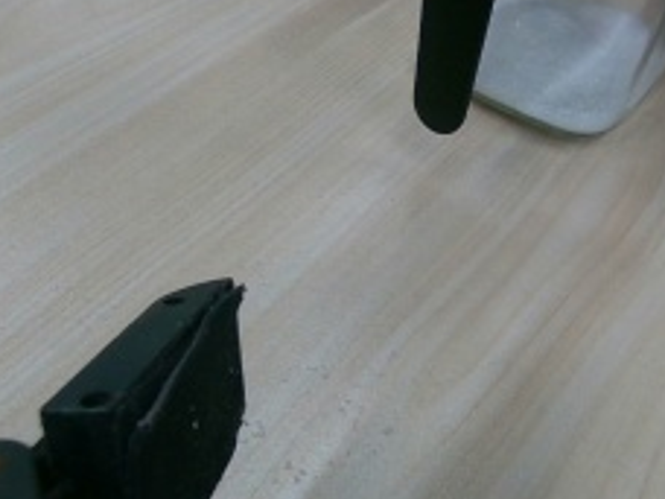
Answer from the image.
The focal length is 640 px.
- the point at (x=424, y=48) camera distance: 15.3 cm.
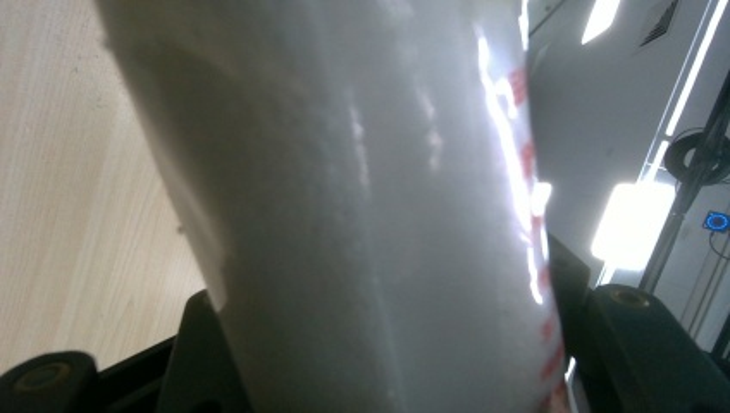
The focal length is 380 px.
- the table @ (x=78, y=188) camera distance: 13.9 cm.
